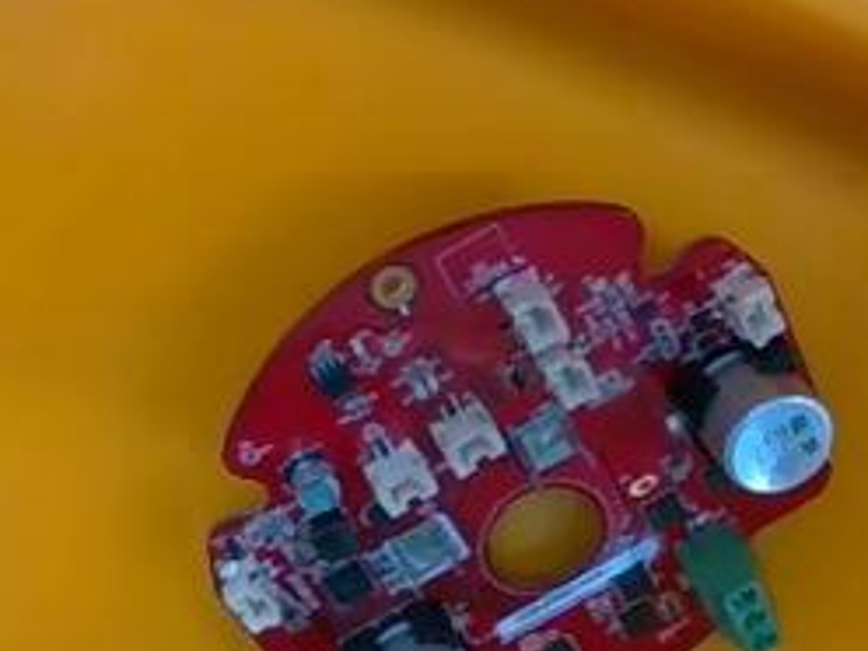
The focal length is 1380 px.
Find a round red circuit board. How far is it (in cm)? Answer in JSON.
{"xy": [523, 470], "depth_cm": 20.2}
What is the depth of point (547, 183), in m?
0.195
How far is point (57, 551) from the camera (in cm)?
21.3
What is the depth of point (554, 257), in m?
0.186
